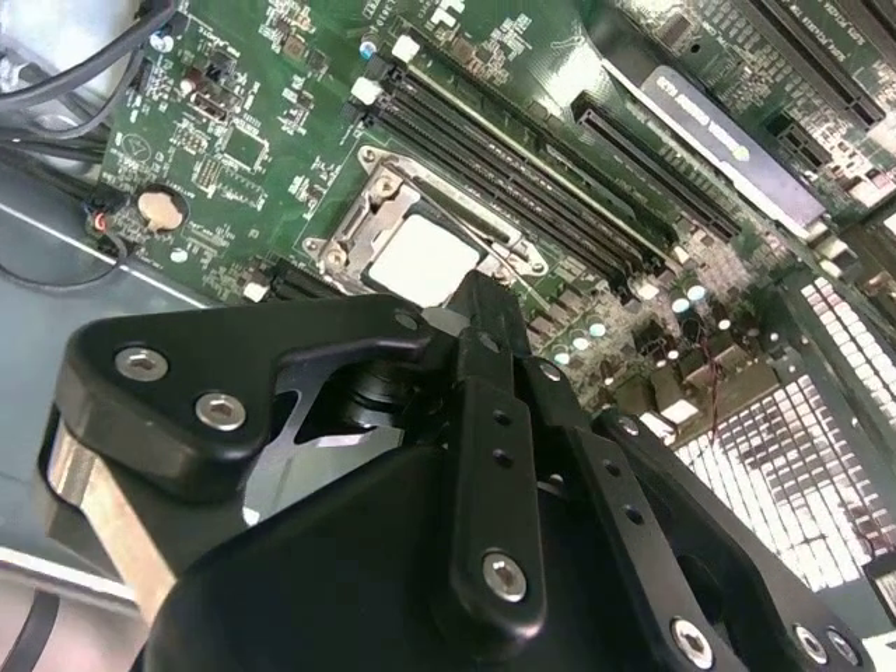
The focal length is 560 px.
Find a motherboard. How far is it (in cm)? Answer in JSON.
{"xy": [633, 160], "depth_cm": 22.4}
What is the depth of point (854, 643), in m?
0.081
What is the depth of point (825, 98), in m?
0.207
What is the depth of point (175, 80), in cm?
22.3
